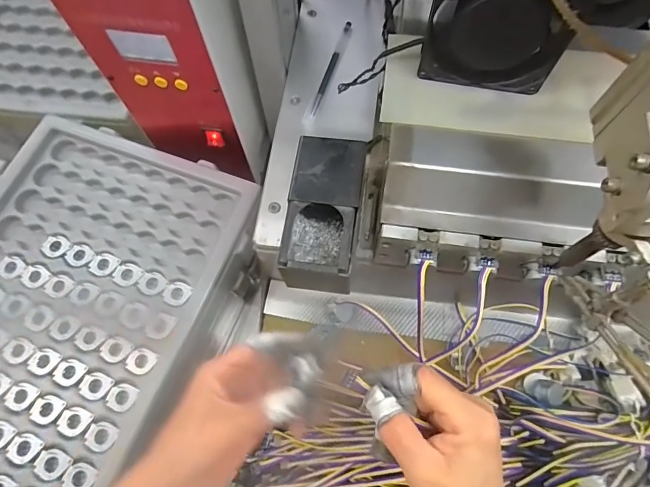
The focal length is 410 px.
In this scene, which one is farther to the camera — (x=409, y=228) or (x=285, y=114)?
(x=285, y=114)

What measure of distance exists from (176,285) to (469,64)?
338mm

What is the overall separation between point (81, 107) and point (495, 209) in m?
0.544

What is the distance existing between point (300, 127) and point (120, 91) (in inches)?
7.29

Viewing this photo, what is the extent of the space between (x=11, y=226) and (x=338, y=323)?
0.383m

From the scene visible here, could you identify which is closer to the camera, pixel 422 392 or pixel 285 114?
pixel 422 392

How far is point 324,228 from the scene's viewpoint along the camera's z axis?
0.360 m

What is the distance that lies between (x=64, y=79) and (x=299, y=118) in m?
0.381

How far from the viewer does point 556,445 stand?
0.347 metres

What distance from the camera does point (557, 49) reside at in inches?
10.97

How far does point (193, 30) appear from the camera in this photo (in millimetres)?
325

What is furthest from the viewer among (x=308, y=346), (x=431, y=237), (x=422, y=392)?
(x=431, y=237)

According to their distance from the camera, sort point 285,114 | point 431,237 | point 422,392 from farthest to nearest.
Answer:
point 285,114, point 431,237, point 422,392

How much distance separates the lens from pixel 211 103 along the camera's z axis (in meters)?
0.408

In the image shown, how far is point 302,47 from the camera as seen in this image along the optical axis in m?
0.451

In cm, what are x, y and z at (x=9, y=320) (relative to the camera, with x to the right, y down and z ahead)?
(-32.2, 7.8, 41.6)

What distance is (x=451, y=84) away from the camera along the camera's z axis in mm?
318

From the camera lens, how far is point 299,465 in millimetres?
375

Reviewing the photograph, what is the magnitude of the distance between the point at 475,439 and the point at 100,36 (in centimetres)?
41.4

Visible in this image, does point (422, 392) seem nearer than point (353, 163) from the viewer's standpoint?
Yes

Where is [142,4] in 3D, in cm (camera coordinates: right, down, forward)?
(-13.8, -18.1, 30.7)

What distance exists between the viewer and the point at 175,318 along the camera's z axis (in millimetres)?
408

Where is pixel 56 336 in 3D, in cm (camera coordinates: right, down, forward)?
(-26.9, 9.3, 40.8)
